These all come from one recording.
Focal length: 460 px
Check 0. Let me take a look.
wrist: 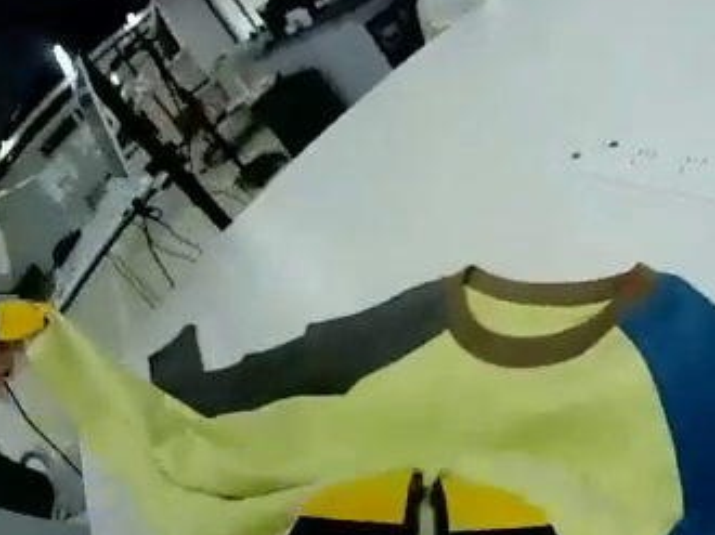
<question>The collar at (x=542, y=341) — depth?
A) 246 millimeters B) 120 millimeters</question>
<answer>A) 246 millimeters</answer>
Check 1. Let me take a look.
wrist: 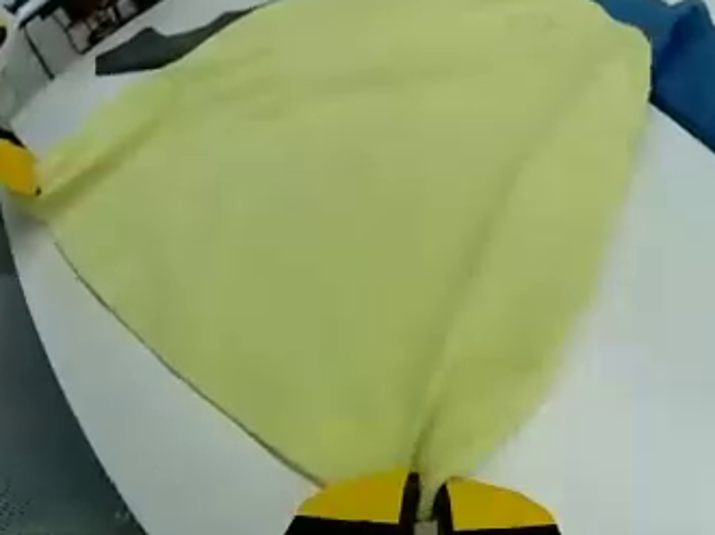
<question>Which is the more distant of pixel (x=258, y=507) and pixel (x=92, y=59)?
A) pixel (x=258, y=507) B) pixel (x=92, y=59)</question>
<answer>B) pixel (x=92, y=59)</answer>
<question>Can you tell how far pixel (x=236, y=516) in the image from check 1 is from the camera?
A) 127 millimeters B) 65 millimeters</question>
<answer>A) 127 millimeters</answer>
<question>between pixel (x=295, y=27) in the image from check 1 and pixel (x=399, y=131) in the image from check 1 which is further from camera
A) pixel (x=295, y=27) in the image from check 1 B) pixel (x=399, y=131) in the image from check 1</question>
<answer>A) pixel (x=295, y=27) in the image from check 1</answer>
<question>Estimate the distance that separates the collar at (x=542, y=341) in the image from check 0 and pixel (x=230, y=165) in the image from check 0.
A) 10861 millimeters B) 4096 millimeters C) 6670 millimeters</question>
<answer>B) 4096 millimeters</answer>
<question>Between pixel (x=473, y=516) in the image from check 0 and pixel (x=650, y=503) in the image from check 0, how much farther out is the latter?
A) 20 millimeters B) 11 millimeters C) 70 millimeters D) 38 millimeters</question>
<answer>C) 70 millimeters</answer>
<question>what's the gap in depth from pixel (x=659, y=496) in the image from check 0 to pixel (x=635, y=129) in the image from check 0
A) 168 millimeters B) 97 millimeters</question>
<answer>A) 168 millimeters</answer>
